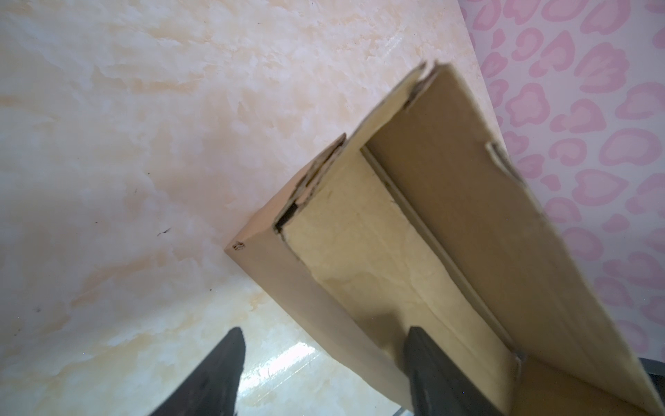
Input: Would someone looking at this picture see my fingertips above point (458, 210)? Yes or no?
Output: No.
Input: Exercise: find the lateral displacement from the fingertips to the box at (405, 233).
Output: 3.8 cm right.
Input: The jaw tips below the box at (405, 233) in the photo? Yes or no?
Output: Yes.
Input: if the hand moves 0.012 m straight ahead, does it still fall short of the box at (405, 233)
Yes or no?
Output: Yes.
